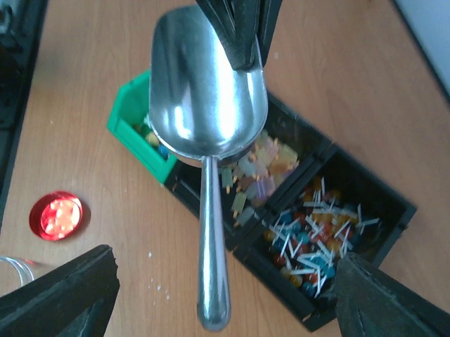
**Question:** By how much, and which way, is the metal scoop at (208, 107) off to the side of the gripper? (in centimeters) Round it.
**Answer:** Roughly 1 cm to the left.

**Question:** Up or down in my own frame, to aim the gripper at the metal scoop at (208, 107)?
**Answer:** Move up.

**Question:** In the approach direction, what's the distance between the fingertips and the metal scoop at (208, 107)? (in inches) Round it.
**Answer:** 3 in.

